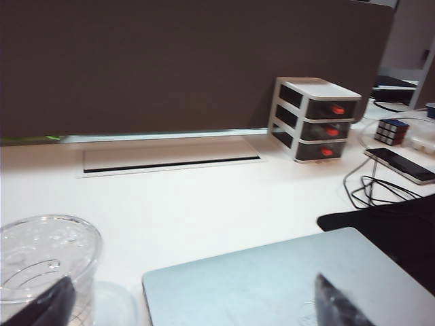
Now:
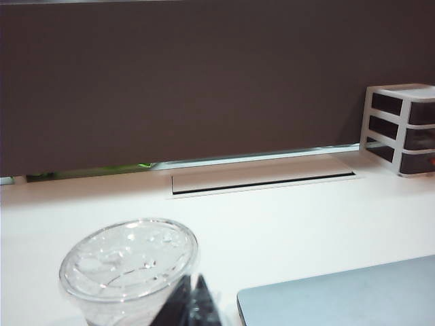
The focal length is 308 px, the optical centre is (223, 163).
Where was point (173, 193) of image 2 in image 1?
[85, 171]
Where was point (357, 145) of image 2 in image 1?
[266, 129]
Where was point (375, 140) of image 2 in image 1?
[279, 127]
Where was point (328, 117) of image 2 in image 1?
[242, 103]
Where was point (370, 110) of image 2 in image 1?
[277, 99]
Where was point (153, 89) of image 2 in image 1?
[62, 58]
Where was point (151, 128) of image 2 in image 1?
[60, 99]
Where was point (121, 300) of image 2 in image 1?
[25, 301]
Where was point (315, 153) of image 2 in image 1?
[227, 134]
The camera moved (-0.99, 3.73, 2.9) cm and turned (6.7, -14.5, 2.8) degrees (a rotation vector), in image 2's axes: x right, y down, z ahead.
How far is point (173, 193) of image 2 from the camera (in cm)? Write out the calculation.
In image 1: (85, 171)
Lens distortion: small
With the camera's turn undone = (85, 171) rotated by (-6.7, 14.5, -2.8) degrees = (171, 210)
Parallax in y = 210 - 193 = 17 px
Pixels from centre = 210 - 163 = 47 px
Depth = (focal length × move down - pixels from centre × move ahead) / parallax = (308 × 3.73 - 47 × 2.9) / 17 = (1148.84 - 136.3) / 17 = 1012.54 / 17 = 59.6 cm
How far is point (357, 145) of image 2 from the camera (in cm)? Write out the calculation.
In image 1: (266, 129)
Lens distortion: small
With the camera's turn undone = (266, 129) rotated by (-6.7, 14.5, -2.8) degrees = (349, 160)
Parallax in y = 160 - 145 = 15 px
Pixels from centre = 160 - 163 = -3 px
Depth = (focal length × move down - pixels from centre × move ahead) / parallax = (308 × 3.73 - (-3) × 2.9) / 15 = (1148.84 - (-8.7)) / 15 = 1157.54 / 15 = 77.2 cm
